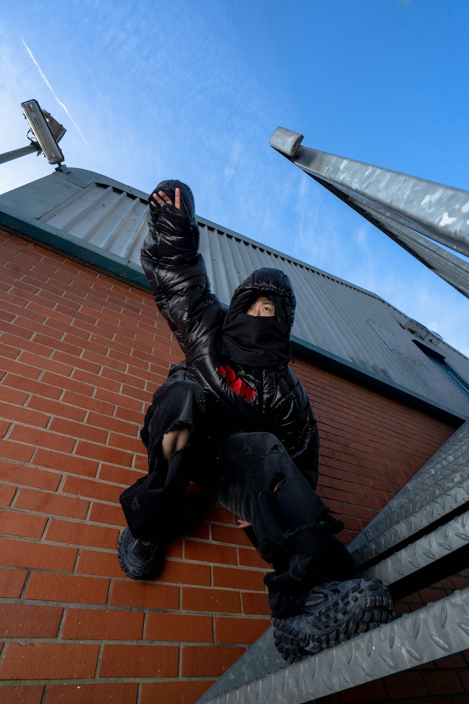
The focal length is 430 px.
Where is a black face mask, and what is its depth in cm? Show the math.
Position in the image: (256, 340)
Endpoints: (222, 334), (289, 346)
Apparent size = √((289 − 222)² + (346 − 334)²) = 68 px
True size ≈ 22.8 cm
Depth = focal length × true size / apparent size = 430 × 22.8 / 68 = 144.2 cm
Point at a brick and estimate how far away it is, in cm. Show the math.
Position in the image: (67, 588)
Endpoints: (27, 585), (108, 591)
Apparent size = √((108 − 27)² + (591 − 585)²) = 81 px
True size ≈ 21.3 cm
Depth = focal length × true size / apparent size = 430 × 21.3 / 81 = 113.1 cm
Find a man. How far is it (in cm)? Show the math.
Position in the image: (241, 441)
Endpoints: (157, 188), (308, 653)
Apparent size = √((308 − 157)² + (653 − 188)²) = 489 px
True size ≈ 139.1 cm
Depth = focal length × true size / apparent size = 430 × 139.1 / 489 = 122.3 cm
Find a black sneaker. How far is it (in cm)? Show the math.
Position in the image: (332, 617)
Endpoints: (276, 644), (387, 591)
Apparent size = √((387 − 276)² + (644 − 591)²) = 123 px
True size ≈ 24.8 cm
Depth = focal length × true size / apparent size = 430 × 24.8 / 123 = 86.7 cm
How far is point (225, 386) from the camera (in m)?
1.33
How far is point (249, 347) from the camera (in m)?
1.42
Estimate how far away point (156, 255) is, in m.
1.48
